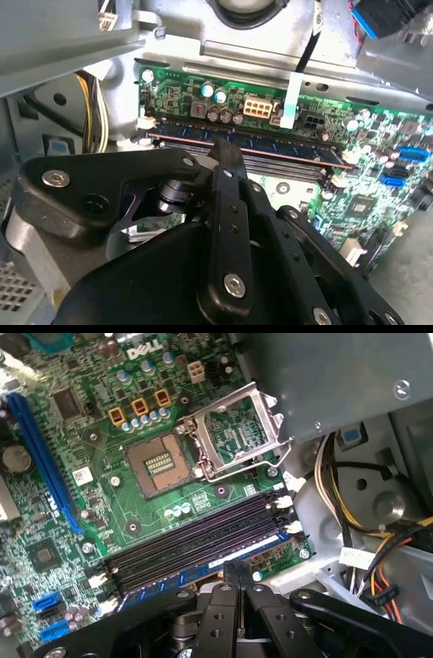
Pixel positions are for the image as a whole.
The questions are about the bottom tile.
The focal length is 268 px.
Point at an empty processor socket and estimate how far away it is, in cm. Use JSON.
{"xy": [157, 465], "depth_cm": 20.6}
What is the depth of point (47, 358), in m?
0.196
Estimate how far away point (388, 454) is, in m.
0.226
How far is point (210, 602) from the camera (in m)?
0.105
